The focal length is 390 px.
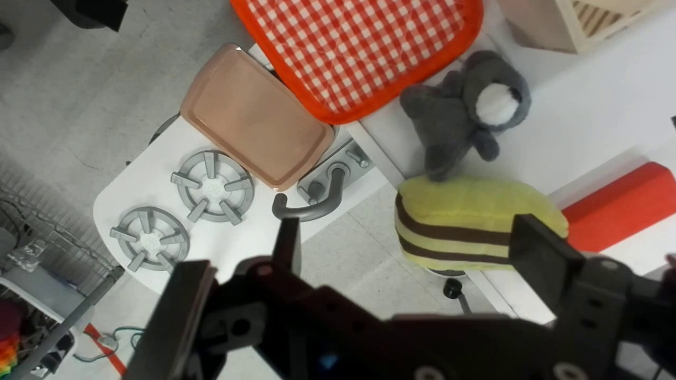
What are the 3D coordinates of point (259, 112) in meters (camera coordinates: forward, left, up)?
(0.608, 0.123, 0.122)

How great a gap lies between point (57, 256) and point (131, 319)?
351 mm

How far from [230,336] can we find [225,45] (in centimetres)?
54.3

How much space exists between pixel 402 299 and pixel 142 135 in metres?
0.949

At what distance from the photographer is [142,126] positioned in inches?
43.65

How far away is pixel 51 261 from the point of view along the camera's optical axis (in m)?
1.203

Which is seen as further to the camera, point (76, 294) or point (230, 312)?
point (76, 294)

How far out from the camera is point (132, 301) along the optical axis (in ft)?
4.497

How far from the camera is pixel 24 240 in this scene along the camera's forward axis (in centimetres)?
115.8

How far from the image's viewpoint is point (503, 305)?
262 millimetres

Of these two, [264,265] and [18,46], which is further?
[18,46]

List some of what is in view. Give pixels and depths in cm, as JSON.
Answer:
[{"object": "cream white plush toy", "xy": [470, 210], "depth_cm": 19.0}, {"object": "grey plush", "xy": [460, 116], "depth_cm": 19.0}, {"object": "white tabletop", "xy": [607, 101], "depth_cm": 21.2}]

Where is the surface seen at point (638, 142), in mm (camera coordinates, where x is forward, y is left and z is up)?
(218, -169, 27)

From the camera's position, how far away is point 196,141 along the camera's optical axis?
632 millimetres

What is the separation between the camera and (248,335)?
11.6 cm

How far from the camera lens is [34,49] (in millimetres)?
1049

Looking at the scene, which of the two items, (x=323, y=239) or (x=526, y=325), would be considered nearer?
(x=526, y=325)

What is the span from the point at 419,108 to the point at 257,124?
1.499 feet
